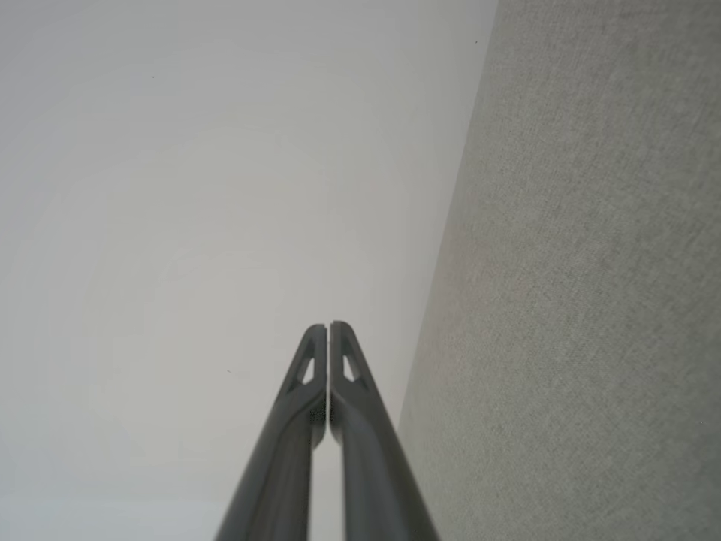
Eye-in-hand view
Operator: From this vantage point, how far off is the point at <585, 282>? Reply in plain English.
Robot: It's about 18.6 centimeters away.
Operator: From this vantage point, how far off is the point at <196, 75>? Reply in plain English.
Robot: It's about 42.4 centimeters away.
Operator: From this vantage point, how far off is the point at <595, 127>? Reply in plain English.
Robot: It's about 18.1 centimeters away.
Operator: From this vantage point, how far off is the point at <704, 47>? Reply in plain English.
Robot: It's about 13.1 centimeters away.
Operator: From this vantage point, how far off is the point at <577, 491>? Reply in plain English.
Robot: It's about 18.8 centimeters away.
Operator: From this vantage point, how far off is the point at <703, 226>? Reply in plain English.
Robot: It's about 13.3 centimeters away.
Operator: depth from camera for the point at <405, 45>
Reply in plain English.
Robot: It's roughly 45.2 centimeters from the lens.
